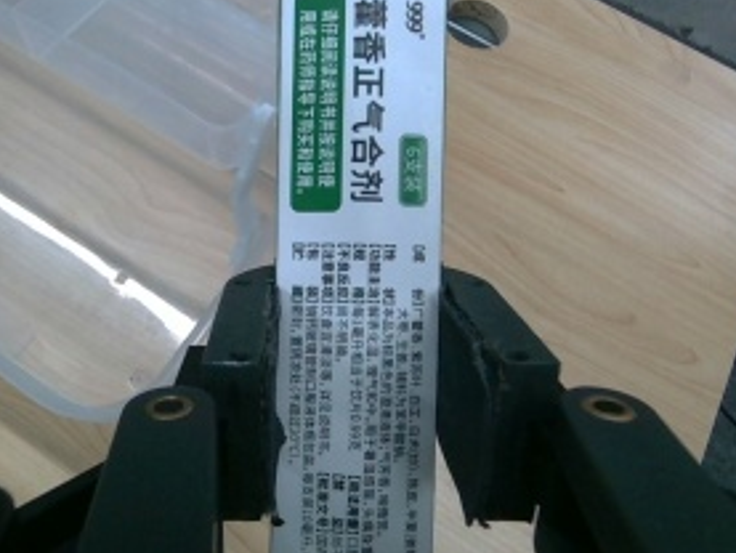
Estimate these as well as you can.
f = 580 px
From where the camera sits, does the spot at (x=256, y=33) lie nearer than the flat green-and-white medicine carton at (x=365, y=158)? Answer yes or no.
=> no
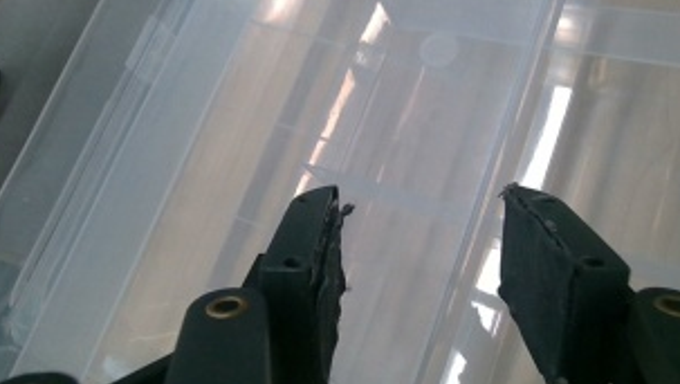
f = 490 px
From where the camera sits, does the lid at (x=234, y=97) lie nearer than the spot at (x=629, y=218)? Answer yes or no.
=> no
